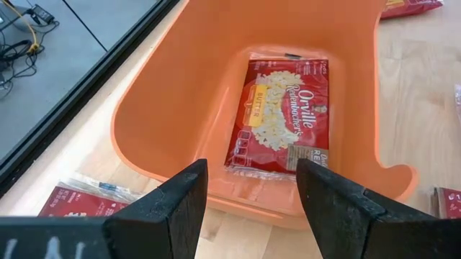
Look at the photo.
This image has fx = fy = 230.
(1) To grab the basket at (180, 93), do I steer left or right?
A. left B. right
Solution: A.
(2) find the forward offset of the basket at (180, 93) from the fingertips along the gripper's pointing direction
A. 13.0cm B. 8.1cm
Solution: A.
